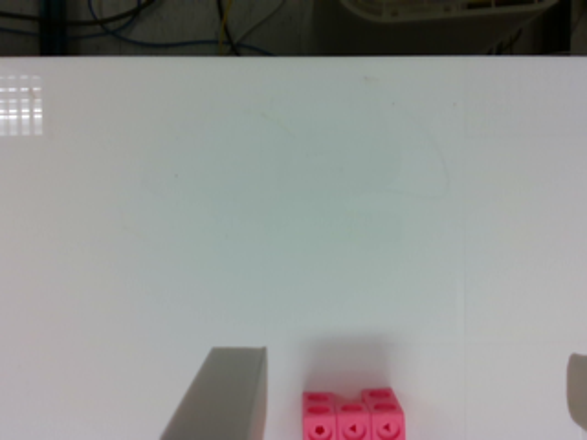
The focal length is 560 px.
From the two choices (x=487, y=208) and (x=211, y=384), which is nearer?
(x=211, y=384)

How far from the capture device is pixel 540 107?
351 millimetres

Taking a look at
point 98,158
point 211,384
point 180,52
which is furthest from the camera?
point 180,52

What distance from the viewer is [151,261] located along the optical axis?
355mm

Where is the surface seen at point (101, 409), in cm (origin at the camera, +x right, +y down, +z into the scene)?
(-12.2, 12.1, 36.1)

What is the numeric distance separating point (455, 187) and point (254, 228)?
0.129m

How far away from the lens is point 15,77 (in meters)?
0.348

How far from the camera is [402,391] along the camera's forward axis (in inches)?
14.23

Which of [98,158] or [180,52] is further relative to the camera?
[180,52]

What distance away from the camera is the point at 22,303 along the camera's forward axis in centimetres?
35.6

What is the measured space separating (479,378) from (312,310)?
0.115m

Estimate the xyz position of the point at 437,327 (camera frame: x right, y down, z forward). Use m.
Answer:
(0.091, 0.069, 0.359)

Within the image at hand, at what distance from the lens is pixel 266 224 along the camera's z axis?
0.354 meters

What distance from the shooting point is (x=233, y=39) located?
4.144 ft

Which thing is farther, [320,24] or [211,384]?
[320,24]

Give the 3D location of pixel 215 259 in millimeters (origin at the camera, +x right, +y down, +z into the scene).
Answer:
(-50, 26, 355)

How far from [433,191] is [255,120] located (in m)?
0.120

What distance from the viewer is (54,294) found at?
1.168 feet

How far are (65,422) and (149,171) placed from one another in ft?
0.554

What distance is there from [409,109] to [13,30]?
119.6 centimetres

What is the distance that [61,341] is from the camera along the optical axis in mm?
358

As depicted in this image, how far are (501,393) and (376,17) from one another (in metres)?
0.607

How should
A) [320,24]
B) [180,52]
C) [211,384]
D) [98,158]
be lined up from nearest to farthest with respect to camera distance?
1. [211,384]
2. [98,158]
3. [320,24]
4. [180,52]
